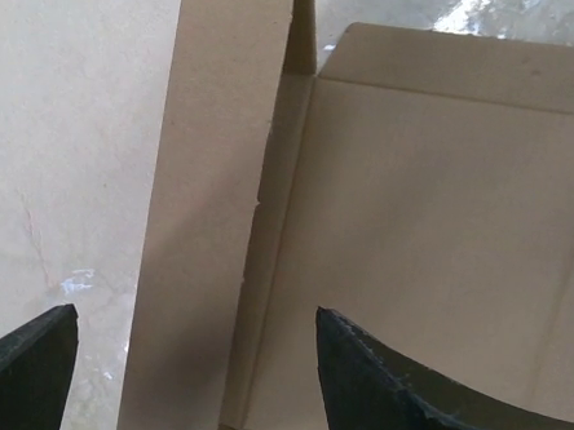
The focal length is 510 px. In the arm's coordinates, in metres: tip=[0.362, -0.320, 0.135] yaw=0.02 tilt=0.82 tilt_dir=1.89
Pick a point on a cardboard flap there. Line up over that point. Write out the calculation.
Cardboard flap there: pixel (548, 78)
Where the gripper would land: (195, 317)
Offset right in the picture ≈ 0.124 m
Offset up in the picture ≈ 0.091 m
Picture right, in the arm's axes = (cos(yaw), sin(yaw)) = (cos(0.02), sin(0.02)) = (1.000, 0.020)
Picture up, in the arm's axes = (-sin(yaw), cos(yaw)) = (-0.020, 1.000)
Move = offset right · picture right + offset up · picture up = 0.124 · (1.000, 0.020) + 0.091 · (-0.020, 1.000) = (0.122, 0.093) m
New position = tip + move = (0.362, -0.320) + (0.122, 0.093) = (0.484, -0.227) m
Length of the move = √(0.122² + 0.093²) = 0.153 m
Lined up already (within 0.02 m)? 0.153 ≥ 0.02, so no
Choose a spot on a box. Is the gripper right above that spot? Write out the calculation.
Box: pixel (428, 187)
Where the gripper would land: (195, 317)
Offset right in the picture ≈ 0.075 m
Offset up in the picture ≈ 0.041 m
Picture right, in the arm's axes = (cos(yaw), sin(yaw)) = (cos(0.02), sin(0.02)) = (1.000, 0.020)
Picture up, in the arm's axes = (-sin(yaw), cos(yaw)) = (-0.020, 1.000)
Move = offset right · picture right + offset up · picture up = 0.075 · (1.000, 0.020) + 0.041 · (-0.020, 1.000) = (0.074, 0.043) m
New position = tip + move = (0.362, -0.320) + (0.074, 0.043) = (0.436, -0.277) m
Length of the move = √(0.074² + 0.043²) = 0.086 m
Lined up (within 0.02 m)? 0.086 ≥ 0.02, so no
